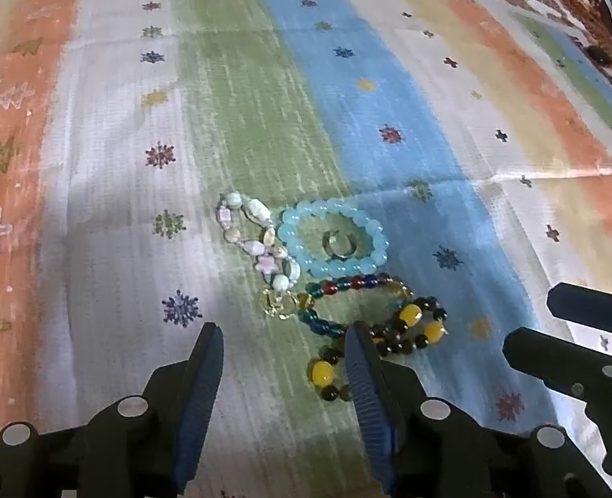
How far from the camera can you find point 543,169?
369 mm

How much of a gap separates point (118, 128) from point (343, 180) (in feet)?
0.58

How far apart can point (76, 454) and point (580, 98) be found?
719 millimetres

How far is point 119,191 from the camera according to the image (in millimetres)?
246

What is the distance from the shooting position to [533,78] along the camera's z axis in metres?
0.47

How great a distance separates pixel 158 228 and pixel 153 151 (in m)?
0.07

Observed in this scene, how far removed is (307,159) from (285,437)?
7.66 inches

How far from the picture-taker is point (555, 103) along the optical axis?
0.46 metres

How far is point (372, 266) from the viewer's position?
26.5cm

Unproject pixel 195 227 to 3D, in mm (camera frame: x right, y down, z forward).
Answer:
(-71, -13, 248)

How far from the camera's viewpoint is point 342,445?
0.675 ft

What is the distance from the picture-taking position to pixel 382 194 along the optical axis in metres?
0.29

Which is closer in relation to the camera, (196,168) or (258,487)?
(258,487)

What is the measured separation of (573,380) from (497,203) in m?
0.24

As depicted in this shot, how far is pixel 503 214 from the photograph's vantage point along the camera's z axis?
31.7 centimetres

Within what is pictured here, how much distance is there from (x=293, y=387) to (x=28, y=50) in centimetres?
39.3

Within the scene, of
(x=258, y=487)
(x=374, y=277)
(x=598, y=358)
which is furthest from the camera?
(x=374, y=277)

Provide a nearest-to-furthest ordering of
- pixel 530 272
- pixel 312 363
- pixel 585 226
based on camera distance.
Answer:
pixel 312 363
pixel 530 272
pixel 585 226

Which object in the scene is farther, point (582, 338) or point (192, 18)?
point (192, 18)

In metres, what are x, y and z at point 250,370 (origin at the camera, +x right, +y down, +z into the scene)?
(-0.030, 0.068, 0.214)

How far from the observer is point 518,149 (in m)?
0.37

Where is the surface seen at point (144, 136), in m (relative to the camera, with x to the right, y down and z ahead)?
(-0.120, -0.084, 0.271)

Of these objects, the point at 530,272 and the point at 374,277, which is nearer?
the point at 374,277
